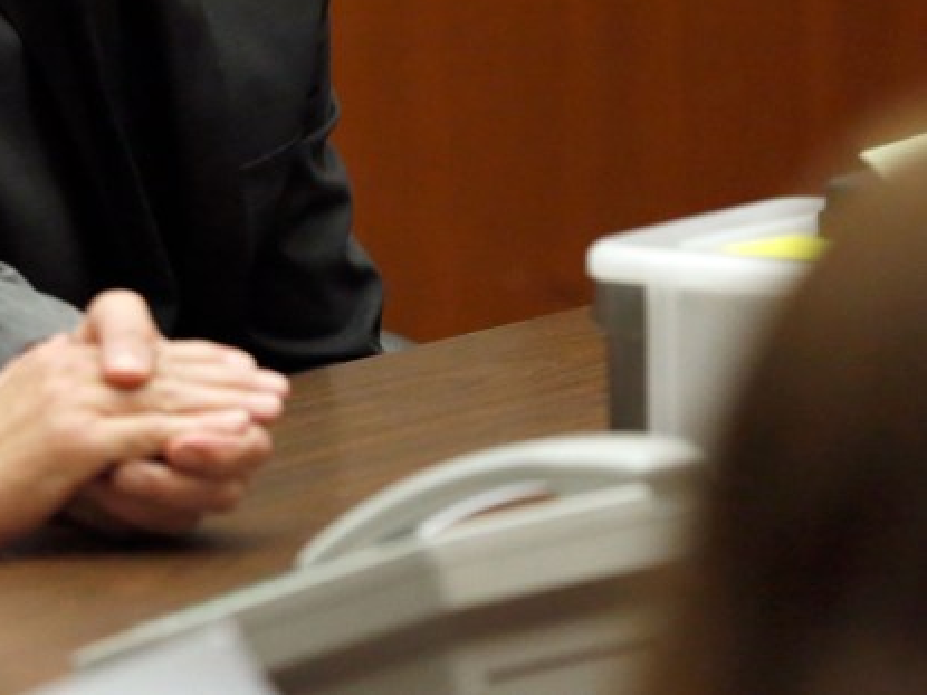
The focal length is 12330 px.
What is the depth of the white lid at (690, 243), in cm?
483.5
